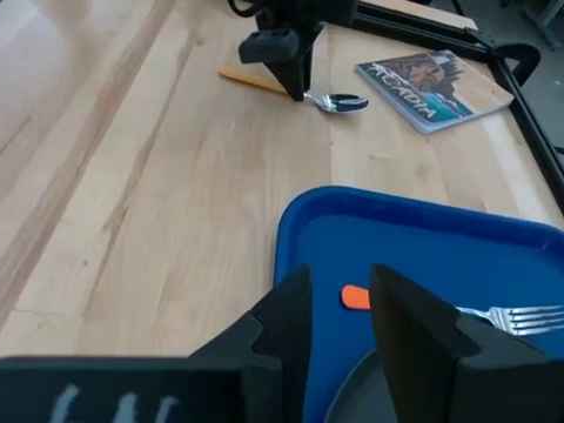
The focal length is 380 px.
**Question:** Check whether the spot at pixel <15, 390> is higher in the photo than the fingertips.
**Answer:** No.

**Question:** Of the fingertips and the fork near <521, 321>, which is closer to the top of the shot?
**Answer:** The fingertips are closer to the top edge than the fork near <521, 321>.

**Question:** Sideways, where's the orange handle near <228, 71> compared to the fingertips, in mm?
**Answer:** Close to 104 millimetres to the left.

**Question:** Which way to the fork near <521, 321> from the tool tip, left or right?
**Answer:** The fork near <521, 321>? right.

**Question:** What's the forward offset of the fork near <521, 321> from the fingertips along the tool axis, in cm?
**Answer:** 20.0 centimetres more.

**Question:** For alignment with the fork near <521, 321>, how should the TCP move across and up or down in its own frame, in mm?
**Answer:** It's 194 millimetres to the right and 163 millimetres down in the gripper's frame.

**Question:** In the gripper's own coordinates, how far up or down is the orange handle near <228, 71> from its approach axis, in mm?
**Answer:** Shift 56 millimetres up.

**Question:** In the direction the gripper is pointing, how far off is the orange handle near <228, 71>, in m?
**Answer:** 0.412 metres or so.

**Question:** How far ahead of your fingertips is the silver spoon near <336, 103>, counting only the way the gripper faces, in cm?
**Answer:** Still 39.4 centimetres.

